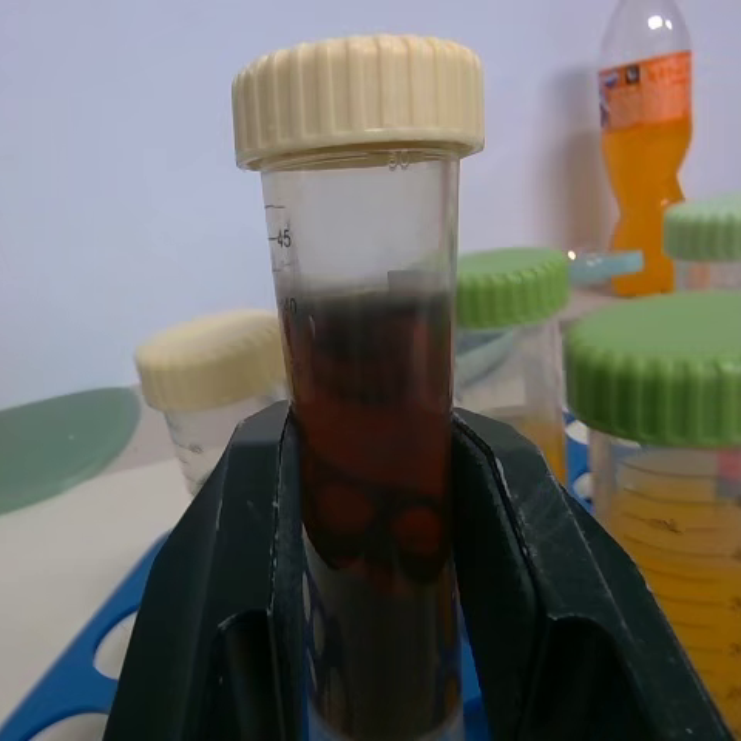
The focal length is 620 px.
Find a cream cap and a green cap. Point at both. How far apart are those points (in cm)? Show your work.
Cream cap: at (354, 91), depth ≈ 6.9 cm
Green cap: at (697, 369), depth ≈ 8.3 cm
Difference across the image ≈ 5.7 cm
Depth difference = 8.3 - 6.9 = 1.4 cm
Distance = sqrt(difference across the image^2 + depth difference^2) = sqrt(5.7^2 + 1.4^2) = 5.9 cm
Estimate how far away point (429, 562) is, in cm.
8.6
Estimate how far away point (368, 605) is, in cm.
8.7
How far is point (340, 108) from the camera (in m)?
0.07
